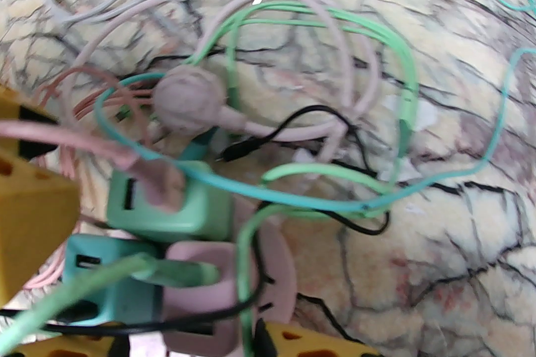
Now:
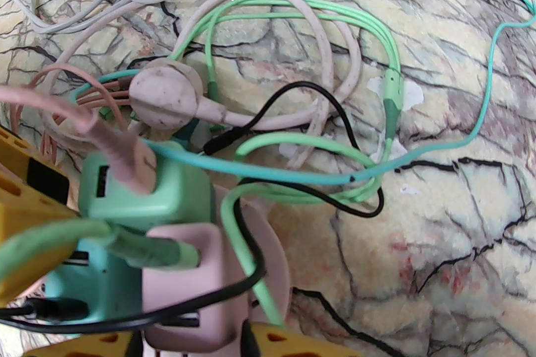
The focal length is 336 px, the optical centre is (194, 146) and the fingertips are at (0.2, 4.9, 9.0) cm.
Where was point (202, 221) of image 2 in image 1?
[223, 240]
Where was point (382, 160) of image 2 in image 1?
[393, 179]
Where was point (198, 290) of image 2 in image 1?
[215, 305]
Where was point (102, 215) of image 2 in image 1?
[127, 226]
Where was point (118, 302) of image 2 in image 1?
[127, 303]
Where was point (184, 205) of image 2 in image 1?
[207, 223]
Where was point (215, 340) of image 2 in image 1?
[226, 347]
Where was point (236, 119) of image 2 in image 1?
[256, 129]
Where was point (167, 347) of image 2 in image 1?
[181, 350]
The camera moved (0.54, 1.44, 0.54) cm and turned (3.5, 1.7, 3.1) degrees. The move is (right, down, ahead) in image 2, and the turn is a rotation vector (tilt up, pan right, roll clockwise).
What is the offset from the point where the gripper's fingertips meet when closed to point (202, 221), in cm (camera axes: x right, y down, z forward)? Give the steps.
Match in image 1: (223, 240)
Lens distortion: small
Corrected for the turn = (223, 240) rotated by (-3.5, -1.7, -3.1) degrees = (219, 261)
Parallax in y = 261 − 221 = 40 px
Pixels from centre = 261 − 146 = 115 px
Depth = (focal length × move down − pixels from centre × move ahead) / parallax = (336 × 1.44 − 115 × 0.54) / 40 = (483.84 − 62.1) / 40 = 421.74 / 40 = 10.5 cm
Right of the camera = (x − centre x) × depth / focal length = (202 − 194) × 10.5 / 336 = 0.2 cm
Down from the camera = (y − centre y) × depth / focal length = (221 − 146) × 10.5 / 336 = 2.3 cm
From the fingertips = (right, down, depth) − fingertips = (0.2, 2.3, 10.5) − (0.2, 4.9, 9.0) = (0.0, -2.6, 1.5) cm
Between the fingers? no
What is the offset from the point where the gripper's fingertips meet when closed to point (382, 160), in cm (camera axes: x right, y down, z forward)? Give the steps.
Match in image 1: (393, 179)
Lens distortion: too large to triangulate
Estimated depth ≈ 15.3 cm
Right of the camera ≈ 9.8 cm
Down from the camera ≈ 0.8 cm
From the fingertips = (right, down, depth) − fingertips = (9.8, 0.8, 15.3) − (0.2, 4.9, 9.0) = (9.6, -4.1, 6.3) cm
Between the fingers? no
